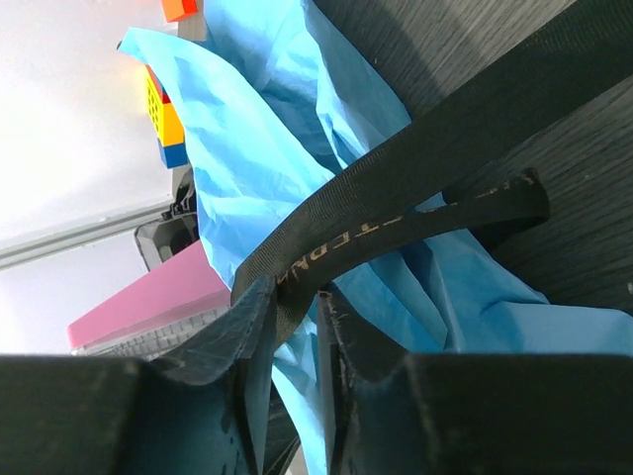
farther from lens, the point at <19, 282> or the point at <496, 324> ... the point at <19, 282>
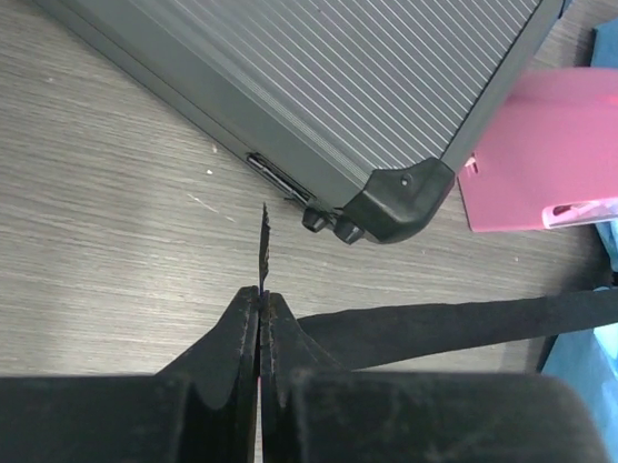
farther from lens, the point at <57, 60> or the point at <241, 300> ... the point at <57, 60>
